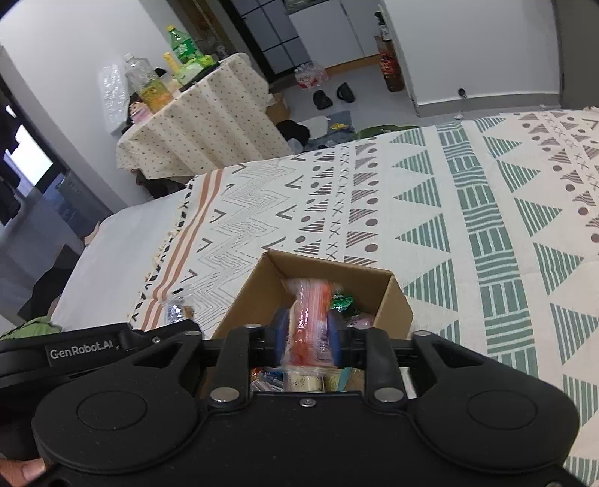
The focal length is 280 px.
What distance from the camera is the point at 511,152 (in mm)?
353

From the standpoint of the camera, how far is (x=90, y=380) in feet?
0.16

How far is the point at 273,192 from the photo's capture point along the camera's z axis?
0.57 m

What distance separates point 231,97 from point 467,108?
118.2 centimetres

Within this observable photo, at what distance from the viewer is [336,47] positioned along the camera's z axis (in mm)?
2034

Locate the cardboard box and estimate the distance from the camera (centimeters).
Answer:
(389, 306), 21.1 centimeters

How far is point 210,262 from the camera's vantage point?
522mm

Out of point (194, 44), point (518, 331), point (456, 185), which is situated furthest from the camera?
point (194, 44)

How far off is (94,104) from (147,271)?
1359mm

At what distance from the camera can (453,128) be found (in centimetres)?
45.3

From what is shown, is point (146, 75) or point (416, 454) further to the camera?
point (146, 75)

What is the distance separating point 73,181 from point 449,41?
2466mm

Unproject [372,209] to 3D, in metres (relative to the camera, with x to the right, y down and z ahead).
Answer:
(0.099, -0.055, 0.414)

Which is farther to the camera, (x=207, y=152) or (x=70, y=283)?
(x=70, y=283)

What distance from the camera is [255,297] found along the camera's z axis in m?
0.30

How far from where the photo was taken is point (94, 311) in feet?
2.07

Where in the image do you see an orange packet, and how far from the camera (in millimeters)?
[308,318], 135 millimeters

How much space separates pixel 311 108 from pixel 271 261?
191.0 cm

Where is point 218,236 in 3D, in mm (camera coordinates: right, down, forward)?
(-184, -21, 565)
